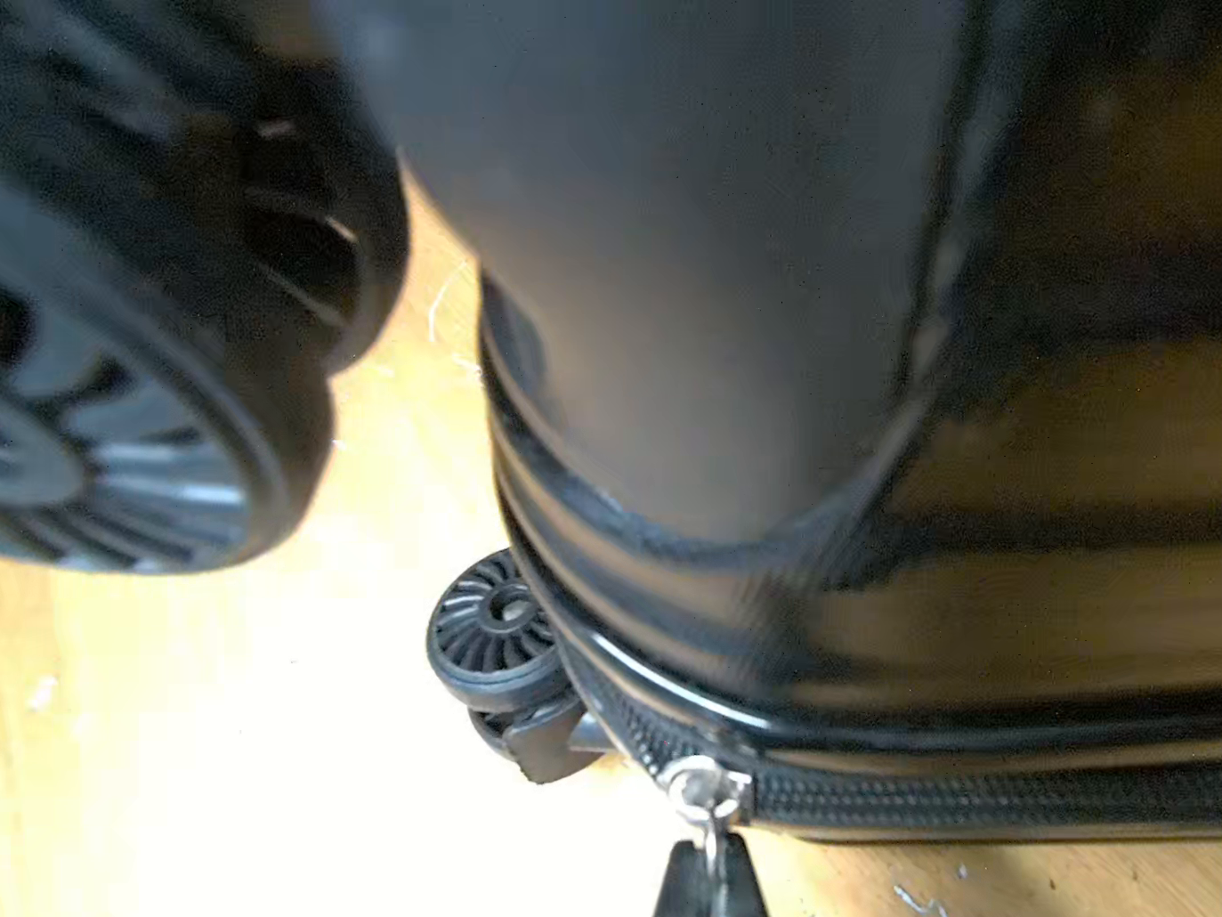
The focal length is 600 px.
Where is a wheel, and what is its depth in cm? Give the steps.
Pixel: (497, 637)
Edge pixels: (454, 581), (564, 777)
Apparent size = √((564 - 454)² + (777 - 581)²) = 225 px
Actual size ≈ 6.0 cm
Distance from the camera = focal length · actual size / apparent size = 600 · 6.0 / 225 = 16.0 cm
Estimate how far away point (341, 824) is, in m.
0.192
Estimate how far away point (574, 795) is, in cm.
18.8
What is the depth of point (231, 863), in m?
0.189
